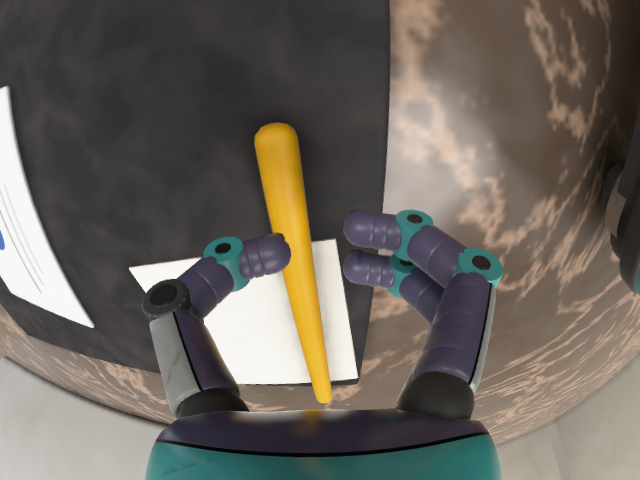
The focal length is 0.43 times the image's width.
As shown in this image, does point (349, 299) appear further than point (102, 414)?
No

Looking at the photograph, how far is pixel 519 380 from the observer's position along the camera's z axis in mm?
435

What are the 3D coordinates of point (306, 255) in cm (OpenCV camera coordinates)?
(-0.8, 0.9, 16.5)

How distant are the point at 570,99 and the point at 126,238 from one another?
14.19 inches

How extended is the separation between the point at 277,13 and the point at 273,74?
0.03 meters

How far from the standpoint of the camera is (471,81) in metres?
0.13

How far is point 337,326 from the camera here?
9.38 inches

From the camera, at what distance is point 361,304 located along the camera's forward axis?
0.22 metres

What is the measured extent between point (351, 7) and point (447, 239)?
0.12 m

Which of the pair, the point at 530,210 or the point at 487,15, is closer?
the point at 487,15

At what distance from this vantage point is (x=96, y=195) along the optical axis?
15.6 cm

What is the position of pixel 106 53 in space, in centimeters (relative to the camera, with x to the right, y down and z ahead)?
(-12.6, -11.0, 9.9)

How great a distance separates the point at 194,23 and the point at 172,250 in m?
0.16

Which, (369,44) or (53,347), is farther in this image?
(53,347)

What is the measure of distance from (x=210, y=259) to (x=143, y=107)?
11.1cm

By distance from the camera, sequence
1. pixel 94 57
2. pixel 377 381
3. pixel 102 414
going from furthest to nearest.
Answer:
pixel 102 414 > pixel 377 381 > pixel 94 57

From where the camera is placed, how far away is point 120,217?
16.8 centimetres

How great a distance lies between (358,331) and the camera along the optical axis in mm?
247

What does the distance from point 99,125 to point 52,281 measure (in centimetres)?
22.4

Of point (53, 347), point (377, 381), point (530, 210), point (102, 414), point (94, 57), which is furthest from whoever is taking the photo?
point (102, 414)

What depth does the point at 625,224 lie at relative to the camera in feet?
0.41

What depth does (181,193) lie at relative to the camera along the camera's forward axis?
159 mm

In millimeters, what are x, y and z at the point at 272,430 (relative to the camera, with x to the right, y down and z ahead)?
(-8, 31, 37)
